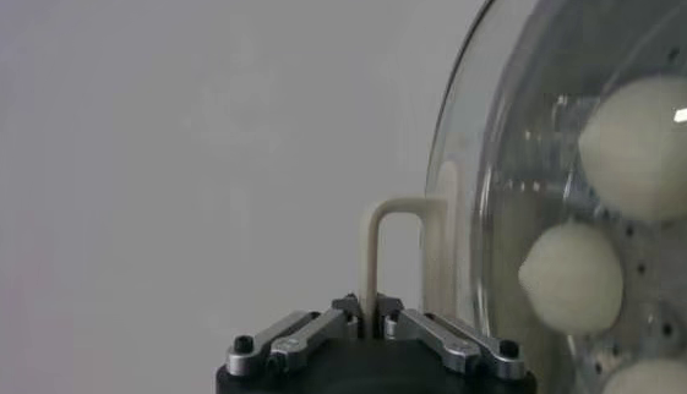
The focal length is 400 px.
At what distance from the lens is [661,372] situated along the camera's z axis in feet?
0.622

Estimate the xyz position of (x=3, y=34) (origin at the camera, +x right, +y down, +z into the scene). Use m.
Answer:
(-0.419, -0.199, 0.499)

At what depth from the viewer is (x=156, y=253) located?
0.514 m

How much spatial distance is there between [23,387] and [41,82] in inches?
15.05

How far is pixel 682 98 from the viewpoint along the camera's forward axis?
0.189 m

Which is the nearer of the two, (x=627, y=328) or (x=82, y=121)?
(x=627, y=328)

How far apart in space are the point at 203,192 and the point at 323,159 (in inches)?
6.26

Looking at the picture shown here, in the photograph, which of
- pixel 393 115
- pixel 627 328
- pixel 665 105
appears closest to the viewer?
pixel 665 105

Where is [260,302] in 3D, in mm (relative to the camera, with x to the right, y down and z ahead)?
(-105, 133, 505)

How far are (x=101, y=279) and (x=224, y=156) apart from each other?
0.728ft

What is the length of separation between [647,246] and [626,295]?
3.4 cm

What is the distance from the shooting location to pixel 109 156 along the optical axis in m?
0.505

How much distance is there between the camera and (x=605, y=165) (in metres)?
0.210

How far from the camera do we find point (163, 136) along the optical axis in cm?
51.3

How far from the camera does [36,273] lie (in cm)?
50.8

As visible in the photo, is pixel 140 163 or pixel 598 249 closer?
pixel 598 249

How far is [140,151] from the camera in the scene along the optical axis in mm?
508

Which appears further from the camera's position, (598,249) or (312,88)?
(312,88)

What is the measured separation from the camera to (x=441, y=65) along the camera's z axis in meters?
0.481

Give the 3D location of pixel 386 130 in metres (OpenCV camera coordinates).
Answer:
(0.051, -0.080, 0.487)

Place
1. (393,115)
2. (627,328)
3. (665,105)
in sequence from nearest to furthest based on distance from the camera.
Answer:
(665,105), (627,328), (393,115)

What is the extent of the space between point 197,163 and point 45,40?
0.233 metres

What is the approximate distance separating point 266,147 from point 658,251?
0.410 m
